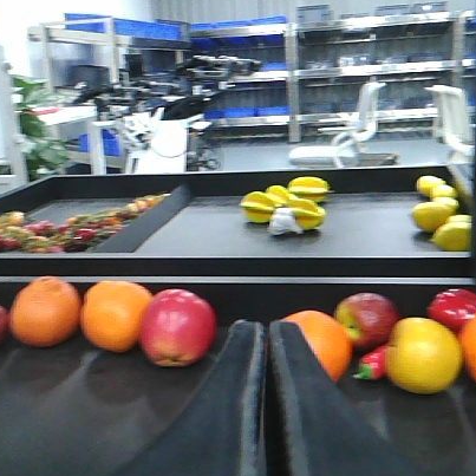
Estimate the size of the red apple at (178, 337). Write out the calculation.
True size ~ 9.4 cm
Endpoints: (178, 289), (178, 366)
Apparent size = 366 - 289 = 77 px
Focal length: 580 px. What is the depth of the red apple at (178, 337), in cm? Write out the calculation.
Distance from the camera = focal length * true size / apparent size = 580 * 9.4 / 77 = 70.8 cm
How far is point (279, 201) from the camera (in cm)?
136.1
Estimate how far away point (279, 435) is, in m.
0.09
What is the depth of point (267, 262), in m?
0.93
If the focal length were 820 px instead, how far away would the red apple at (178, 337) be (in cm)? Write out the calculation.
Distance from the camera = focal length * true size / apparent size = 820 * 9.4 / 77 = 100.1 cm
